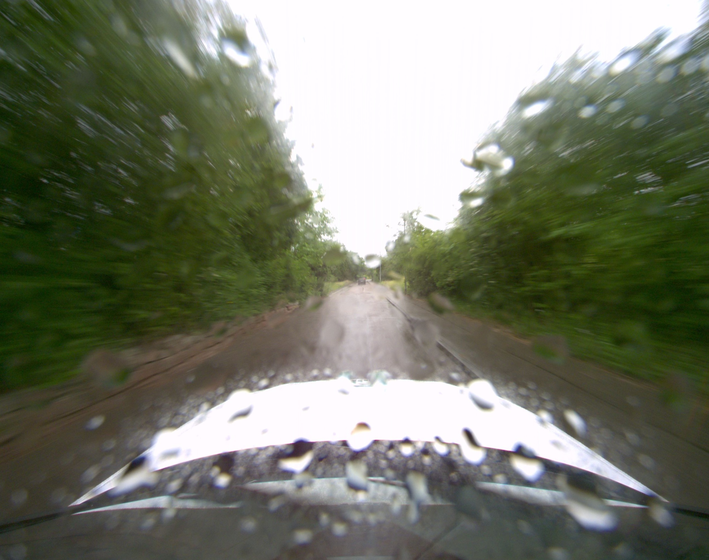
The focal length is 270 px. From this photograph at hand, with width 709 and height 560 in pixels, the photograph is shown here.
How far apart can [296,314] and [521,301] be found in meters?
8.38

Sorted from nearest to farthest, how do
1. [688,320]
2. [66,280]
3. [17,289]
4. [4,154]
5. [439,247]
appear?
[4,154] < [17,289] < [66,280] < [688,320] < [439,247]

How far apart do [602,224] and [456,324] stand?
175 inches

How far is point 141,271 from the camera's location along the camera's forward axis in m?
3.67

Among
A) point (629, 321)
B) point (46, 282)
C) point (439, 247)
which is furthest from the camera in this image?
point (439, 247)

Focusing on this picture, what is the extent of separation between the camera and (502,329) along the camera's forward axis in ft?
21.4

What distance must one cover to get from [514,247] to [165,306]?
713cm

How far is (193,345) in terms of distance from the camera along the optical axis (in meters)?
5.00

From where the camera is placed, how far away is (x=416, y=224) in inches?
742

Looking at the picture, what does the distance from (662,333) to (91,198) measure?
292 inches

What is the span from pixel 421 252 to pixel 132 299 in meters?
11.1

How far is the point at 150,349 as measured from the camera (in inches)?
161

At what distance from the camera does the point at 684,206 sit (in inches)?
135

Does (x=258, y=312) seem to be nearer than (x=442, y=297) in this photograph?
Yes

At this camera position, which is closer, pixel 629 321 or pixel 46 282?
pixel 46 282

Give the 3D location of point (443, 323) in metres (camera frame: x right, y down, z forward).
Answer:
(2.44, 1.30, 7.68)

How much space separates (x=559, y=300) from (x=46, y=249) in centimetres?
864

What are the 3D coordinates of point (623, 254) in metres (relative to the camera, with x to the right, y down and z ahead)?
(3.97, -0.36, 3.98)

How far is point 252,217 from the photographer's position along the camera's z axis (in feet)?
27.0

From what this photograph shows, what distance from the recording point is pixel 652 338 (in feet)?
12.4

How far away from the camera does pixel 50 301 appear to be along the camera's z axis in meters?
2.67

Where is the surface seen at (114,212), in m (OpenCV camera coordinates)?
(-3.08, -0.82, 3.34)

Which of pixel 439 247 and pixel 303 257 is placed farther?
pixel 303 257
